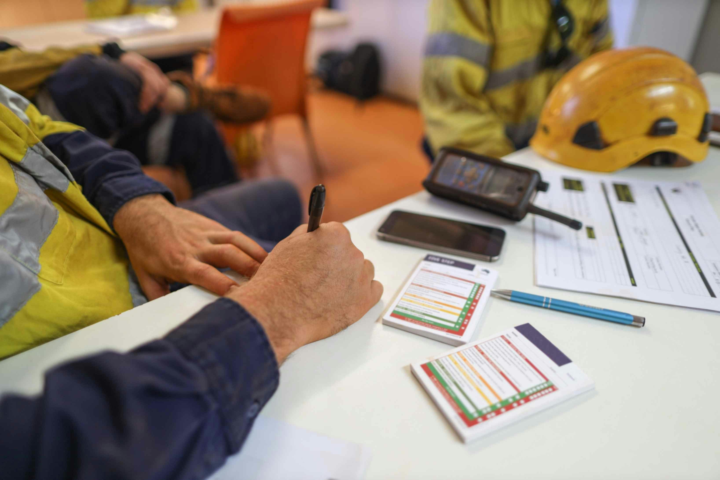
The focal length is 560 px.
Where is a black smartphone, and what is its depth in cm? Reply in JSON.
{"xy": [443, 236], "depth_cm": 59.6}
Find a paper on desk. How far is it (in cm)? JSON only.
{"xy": [294, 455], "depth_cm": 38.7}
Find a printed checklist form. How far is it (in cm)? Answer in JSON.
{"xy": [500, 380], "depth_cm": 42.4}
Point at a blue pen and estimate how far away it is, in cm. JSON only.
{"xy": [569, 307], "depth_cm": 49.3}
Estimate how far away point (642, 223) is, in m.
0.62
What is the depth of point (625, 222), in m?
0.62
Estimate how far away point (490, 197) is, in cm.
62.8
